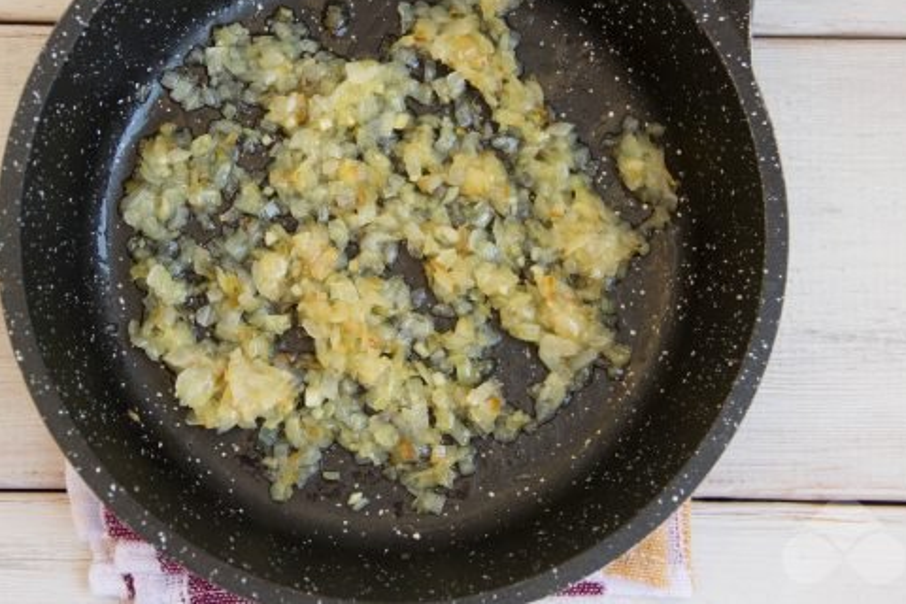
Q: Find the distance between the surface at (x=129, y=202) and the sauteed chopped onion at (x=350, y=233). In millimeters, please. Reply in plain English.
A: It comes to 71 millimetres.
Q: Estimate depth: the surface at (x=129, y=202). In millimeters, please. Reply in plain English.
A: It's roughly 567 millimetres from the lens.
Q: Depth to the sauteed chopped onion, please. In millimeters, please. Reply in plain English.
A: It's 559 millimetres away.
